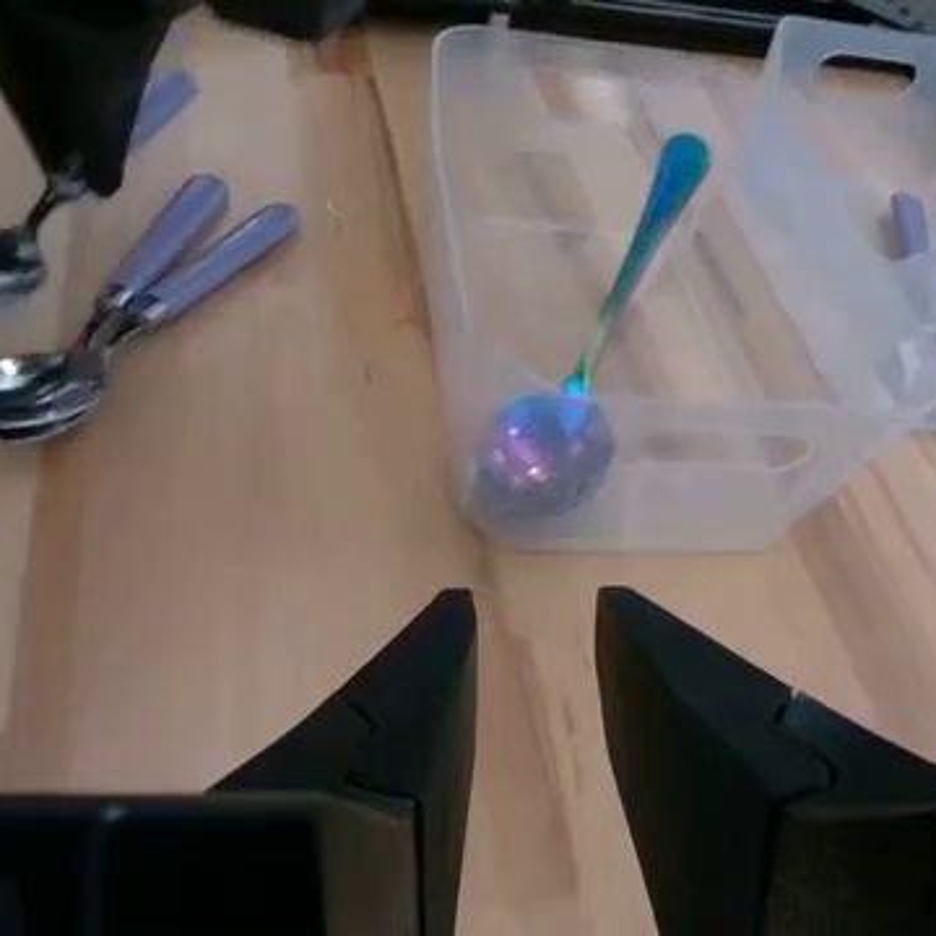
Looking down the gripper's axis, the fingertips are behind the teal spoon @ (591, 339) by two hundred forty-three millimetres.
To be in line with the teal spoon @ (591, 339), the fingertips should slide thirty-nine millimetres right.
